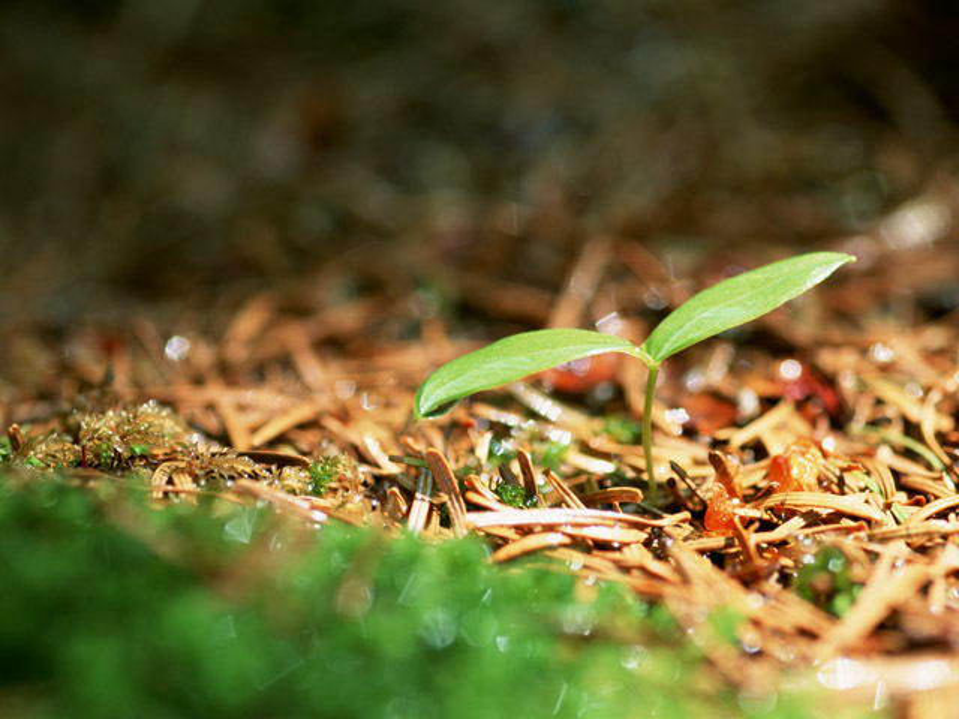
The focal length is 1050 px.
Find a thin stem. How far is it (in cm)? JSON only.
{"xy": [649, 432], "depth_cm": 10.7}
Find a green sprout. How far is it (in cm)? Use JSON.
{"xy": [654, 351], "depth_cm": 10.3}
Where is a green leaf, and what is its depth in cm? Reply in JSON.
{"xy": [510, 363], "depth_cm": 10.0}
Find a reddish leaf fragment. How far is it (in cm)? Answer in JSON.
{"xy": [796, 468], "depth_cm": 10.9}
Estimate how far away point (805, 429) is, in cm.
12.5
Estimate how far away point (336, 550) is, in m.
0.092
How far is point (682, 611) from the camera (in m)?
0.091
